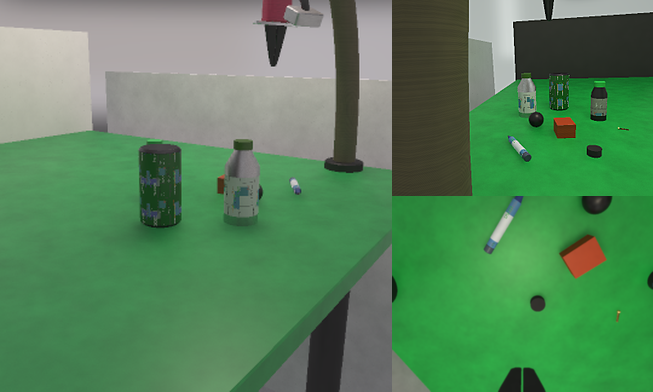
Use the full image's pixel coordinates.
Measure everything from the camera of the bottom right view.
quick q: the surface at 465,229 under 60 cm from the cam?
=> Yes.
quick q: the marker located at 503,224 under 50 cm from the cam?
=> Yes.
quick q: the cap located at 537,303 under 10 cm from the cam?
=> No.
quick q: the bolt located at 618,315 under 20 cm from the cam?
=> No.
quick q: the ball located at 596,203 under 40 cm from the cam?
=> Yes.
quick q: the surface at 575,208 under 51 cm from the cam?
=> Yes.
